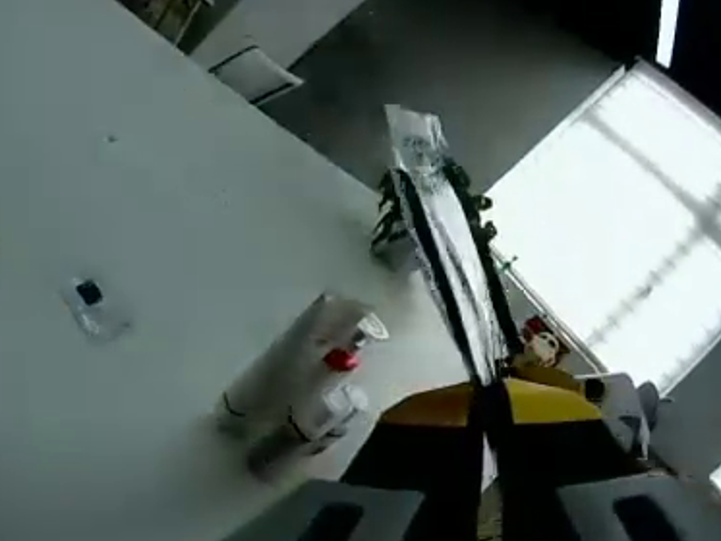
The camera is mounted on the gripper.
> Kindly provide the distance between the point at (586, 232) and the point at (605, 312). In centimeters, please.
52.7 centimeters.
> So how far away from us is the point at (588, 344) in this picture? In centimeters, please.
217.5 centimeters.
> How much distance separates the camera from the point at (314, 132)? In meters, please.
3.389 meters.
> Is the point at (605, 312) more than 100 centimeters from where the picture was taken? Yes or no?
Yes.
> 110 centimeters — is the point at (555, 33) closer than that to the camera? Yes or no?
No.
